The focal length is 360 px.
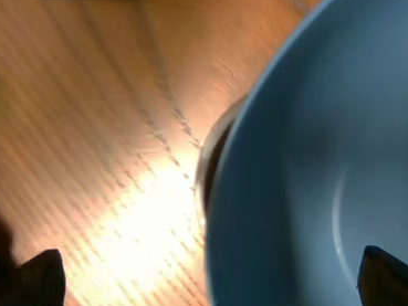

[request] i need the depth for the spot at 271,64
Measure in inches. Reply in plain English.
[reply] The spot at 271,64 sits about 3.6 inches away.
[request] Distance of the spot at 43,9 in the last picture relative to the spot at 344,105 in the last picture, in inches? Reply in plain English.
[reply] Roughly 5.5 inches in a straight line.
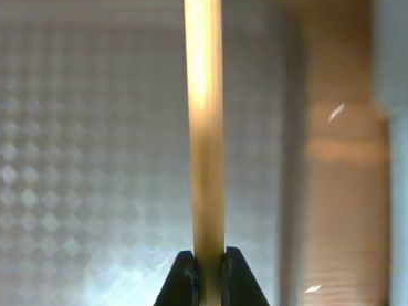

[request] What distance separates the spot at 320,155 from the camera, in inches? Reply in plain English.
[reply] Maybe 10.1 inches.
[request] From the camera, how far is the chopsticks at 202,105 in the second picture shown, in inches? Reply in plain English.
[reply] About 3.2 inches.
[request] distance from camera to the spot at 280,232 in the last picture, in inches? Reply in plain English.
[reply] Around 10.1 inches.
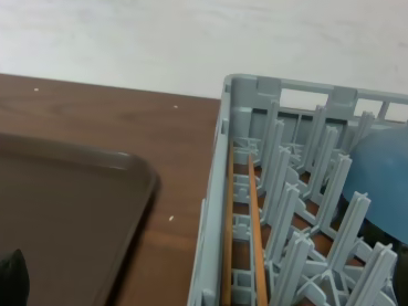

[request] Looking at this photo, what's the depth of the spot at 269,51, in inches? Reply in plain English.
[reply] It's 21.9 inches away.
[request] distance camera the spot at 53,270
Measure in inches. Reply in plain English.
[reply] Estimated at 11.4 inches.
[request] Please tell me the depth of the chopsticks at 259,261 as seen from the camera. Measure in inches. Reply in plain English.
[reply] It's 11.4 inches away.
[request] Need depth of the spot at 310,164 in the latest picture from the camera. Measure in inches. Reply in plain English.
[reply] Looks like 16.9 inches.
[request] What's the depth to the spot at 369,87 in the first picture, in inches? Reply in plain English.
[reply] About 5.2 inches from the camera.
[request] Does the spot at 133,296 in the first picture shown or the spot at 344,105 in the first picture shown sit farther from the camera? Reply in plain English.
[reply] It's the spot at 133,296 in the first picture shown.
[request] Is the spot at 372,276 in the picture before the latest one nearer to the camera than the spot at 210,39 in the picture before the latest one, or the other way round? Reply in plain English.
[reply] The spot at 210,39 in the picture before the latest one is in front.
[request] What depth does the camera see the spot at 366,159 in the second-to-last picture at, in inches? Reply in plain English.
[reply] The spot at 366,159 in the second-to-last picture sits about 10.0 inches away.
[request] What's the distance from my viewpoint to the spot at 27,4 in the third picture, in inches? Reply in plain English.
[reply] 21.6 inches, roughly.
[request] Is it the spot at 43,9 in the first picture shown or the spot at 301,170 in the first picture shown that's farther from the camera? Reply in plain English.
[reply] The spot at 43,9 in the first picture shown is further away.
